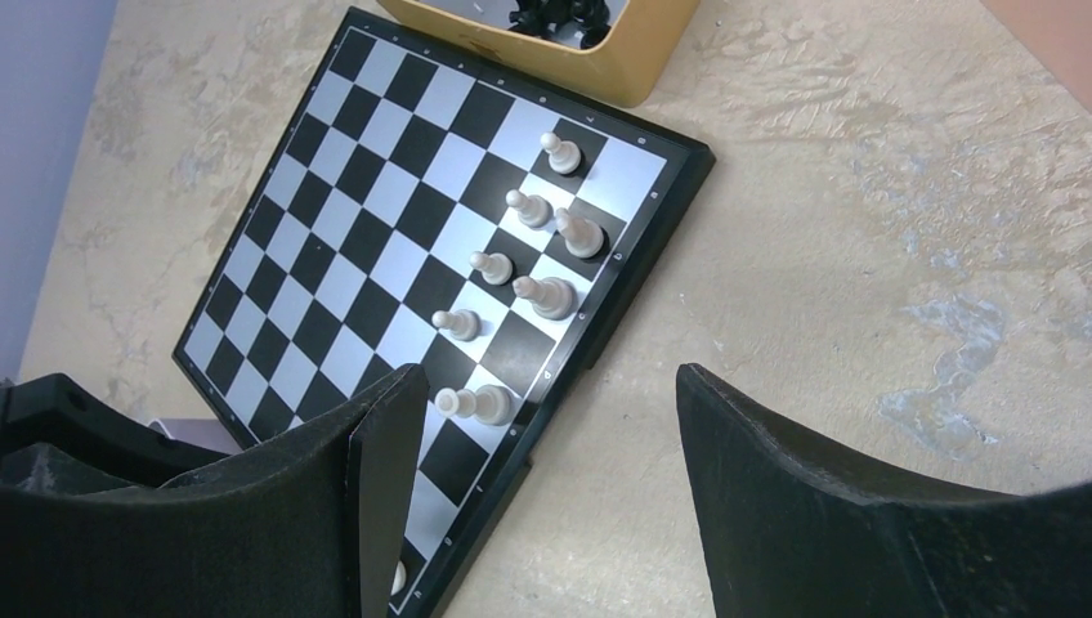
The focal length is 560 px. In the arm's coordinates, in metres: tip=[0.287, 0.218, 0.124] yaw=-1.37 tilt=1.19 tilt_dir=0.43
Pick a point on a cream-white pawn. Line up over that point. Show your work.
Cream-white pawn: at (581, 234)
Spot straight below the gripper: (677, 404)
Offset right in the image: about -0.029 m
Offset up in the image: about 0.072 m
Image right, in the arm's axes = (cos(yaw), sin(yaw)) = (cos(-1.37), sin(-1.37)) = (0.199, -0.980)
Image up, in the arm's axes = (-sin(yaw), cos(yaw)) = (0.980, 0.199)
Move = offset right * image right + offset up * image up = -0.029 * (0.199, -0.980) + 0.072 * (0.980, 0.199) = (0.065, 0.043) m
Target = tip + move = (0.287, 0.218) + (0.065, 0.043) = (0.352, 0.261) m
Distance to move = sqrt(0.065^2 + 0.043^2) = 0.078 m
Lined up before the move (within 0.02 m)? 0.078 >= 0.02, so no
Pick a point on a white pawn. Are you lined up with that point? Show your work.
White pawn: at (563, 151)
Spot straight below the gripper: (677, 404)
Offset right in the image: about -0.040 m
Offset up in the image: about 0.118 m
Image right, in the arm's axes = (cos(yaw), sin(yaw)) = (cos(-1.37), sin(-1.37)) = (0.199, -0.980)
Image up, in the arm's axes = (-sin(yaw), cos(yaw)) = (0.980, 0.199)
Move = offset right * image right + offset up * image up = -0.040 * (0.199, -0.980) + 0.118 * (0.980, 0.199) = (0.108, 0.063) m
Target = tip + move = (0.287, 0.218) + (0.108, 0.063) = (0.395, 0.281) m
Distance to move = sqrt(0.108^2 + 0.063^2) = 0.125 m
Lined up (within 0.02 m)? 0.125 >= 0.02, so no
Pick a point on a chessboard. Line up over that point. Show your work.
Chessboard: at (407, 151)
Spot straight below the gripper: (677, 404)
Offset right in the image: about -0.145 m
Offset up in the image: about 0.150 m
Image right, in the arm's axes = (cos(yaw), sin(yaw)) = (cos(-1.37), sin(-1.37)) = (0.199, -0.980)
Image up, in the arm's axes = (-sin(yaw), cos(yaw)) = (0.980, 0.199)
Move = offset right * image right + offset up * image up = -0.145 * (0.199, -0.980) + 0.150 * (0.980, 0.199) = (0.118, 0.172) m
Target = tip + move = (0.287, 0.218) + (0.118, 0.172) = (0.405, 0.390) m
Distance to move = sqrt(0.118^2 + 0.172^2) = 0.209 m
Lined up before the move (within 0.02 m)? 0.209 >= 0.02, so no
